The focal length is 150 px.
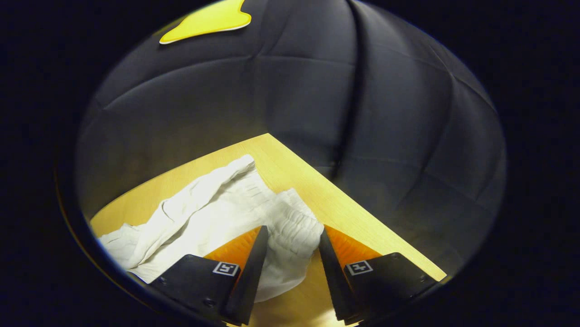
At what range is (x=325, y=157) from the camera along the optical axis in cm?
57.1

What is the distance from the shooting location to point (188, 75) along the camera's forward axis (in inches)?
6.61
